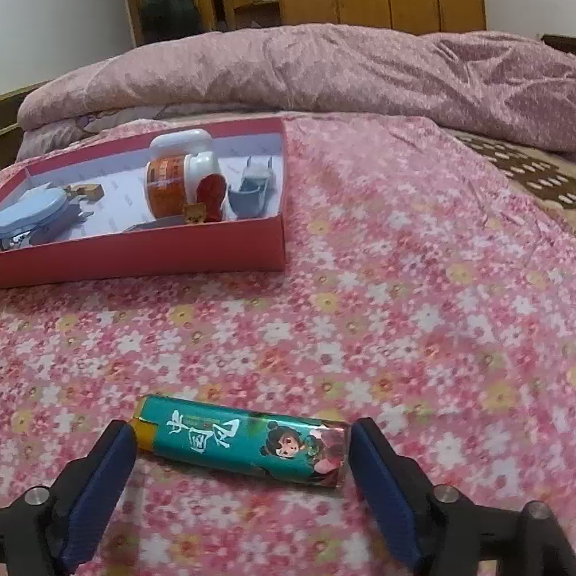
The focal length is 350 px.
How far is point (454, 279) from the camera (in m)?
0.14
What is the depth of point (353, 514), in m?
0.10
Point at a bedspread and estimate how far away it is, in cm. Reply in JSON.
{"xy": [432, 306], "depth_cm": 14.3}
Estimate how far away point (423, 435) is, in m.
0.11
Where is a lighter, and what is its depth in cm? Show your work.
Pixel: (257, 443)
Endpoints: (234, 472), (243, 410)
Apparent span = √((243 − 234)² + (472 − 410)²) = 63 px
Actual span ≈ 2.1 cm
Depth = focal length × actual span / apparent span = 350 × 2.1 / 63 = 11.7 cm
